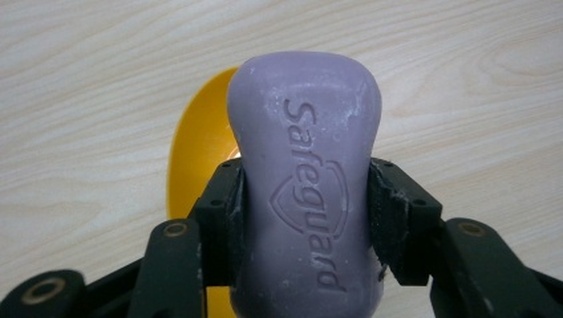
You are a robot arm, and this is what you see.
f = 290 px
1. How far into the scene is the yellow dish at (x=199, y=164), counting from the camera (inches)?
5.6 in
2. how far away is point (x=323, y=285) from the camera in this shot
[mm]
69 mm
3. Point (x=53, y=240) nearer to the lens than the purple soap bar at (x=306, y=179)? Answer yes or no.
no
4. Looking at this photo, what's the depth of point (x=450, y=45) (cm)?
21.1 cm
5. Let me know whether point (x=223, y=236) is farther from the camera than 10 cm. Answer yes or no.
no
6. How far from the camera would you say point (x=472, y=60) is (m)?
0.209 m
